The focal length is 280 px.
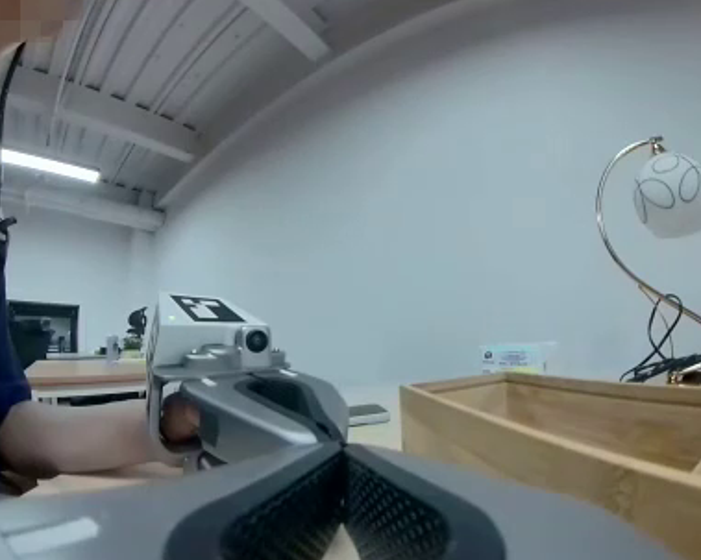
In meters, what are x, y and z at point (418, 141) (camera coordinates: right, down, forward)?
(0.350, -0.716, 1.364)

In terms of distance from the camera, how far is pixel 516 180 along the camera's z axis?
108.2cm

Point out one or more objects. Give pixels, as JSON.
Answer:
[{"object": "open box", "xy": [616, 444]}]

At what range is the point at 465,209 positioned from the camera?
119.7cm

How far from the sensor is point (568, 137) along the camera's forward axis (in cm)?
96.9

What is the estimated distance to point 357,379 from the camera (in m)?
1.402

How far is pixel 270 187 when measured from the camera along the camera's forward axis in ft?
6.520

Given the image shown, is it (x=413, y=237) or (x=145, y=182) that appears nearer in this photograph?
(x=413, y=237)

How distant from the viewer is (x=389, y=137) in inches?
57.75

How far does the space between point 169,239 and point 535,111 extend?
3611mm

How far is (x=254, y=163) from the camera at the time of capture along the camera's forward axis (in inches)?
85.23

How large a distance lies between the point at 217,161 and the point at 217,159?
0.031 m

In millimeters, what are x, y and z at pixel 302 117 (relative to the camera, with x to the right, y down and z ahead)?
(-342, -1197, 1909)

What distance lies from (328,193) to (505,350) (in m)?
1.424

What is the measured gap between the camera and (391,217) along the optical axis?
140.6cm

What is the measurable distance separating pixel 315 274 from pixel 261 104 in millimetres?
1603

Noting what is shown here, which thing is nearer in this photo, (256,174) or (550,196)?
(550,196)

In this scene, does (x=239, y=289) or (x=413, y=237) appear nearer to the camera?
(x=413, y=237)
